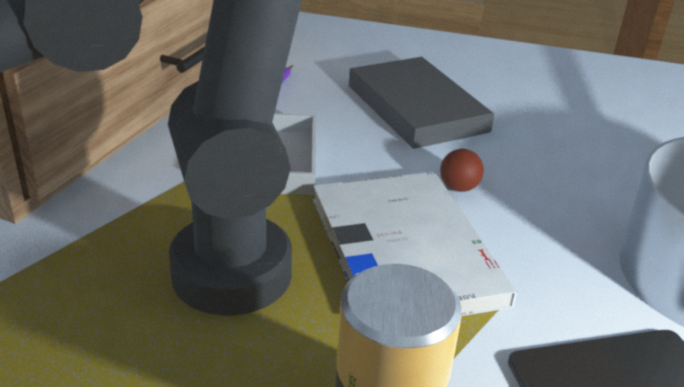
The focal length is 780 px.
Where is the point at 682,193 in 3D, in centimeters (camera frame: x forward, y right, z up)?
(72.4, 31.8, 0.0)

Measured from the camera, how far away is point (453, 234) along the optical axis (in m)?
0.68

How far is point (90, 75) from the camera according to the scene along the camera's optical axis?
71.3cm

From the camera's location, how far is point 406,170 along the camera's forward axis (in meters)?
0.80

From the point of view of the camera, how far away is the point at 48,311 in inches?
23.77

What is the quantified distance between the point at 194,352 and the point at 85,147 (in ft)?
0.86

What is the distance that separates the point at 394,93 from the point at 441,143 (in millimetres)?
87

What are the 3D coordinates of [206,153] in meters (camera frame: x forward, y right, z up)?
(0.525, -0.092, 0.027)

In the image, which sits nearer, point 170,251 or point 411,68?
point 170,251

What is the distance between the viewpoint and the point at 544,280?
665 mm

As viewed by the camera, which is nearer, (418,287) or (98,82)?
(418,287)

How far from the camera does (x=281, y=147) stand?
1.777 feet

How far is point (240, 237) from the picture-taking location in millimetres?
590

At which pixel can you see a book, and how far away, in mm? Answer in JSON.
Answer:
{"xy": [412, 235], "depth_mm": 679}

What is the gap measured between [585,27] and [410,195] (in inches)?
101.52

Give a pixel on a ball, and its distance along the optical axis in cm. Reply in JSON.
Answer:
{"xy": [461, 170], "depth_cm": 74.3}

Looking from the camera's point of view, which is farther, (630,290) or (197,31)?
(197,31)

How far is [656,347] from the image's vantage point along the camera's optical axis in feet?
1.95

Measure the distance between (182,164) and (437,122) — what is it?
36.9 cm
